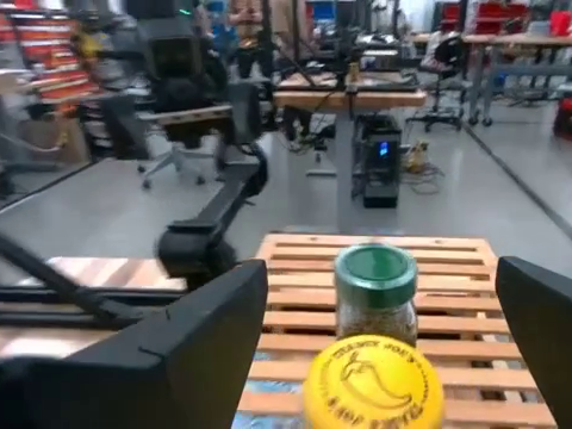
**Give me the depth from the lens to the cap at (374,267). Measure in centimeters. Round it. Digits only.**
20

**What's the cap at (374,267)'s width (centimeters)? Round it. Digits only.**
4

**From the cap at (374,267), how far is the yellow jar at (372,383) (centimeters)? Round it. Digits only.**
8

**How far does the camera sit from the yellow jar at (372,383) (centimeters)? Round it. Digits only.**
13

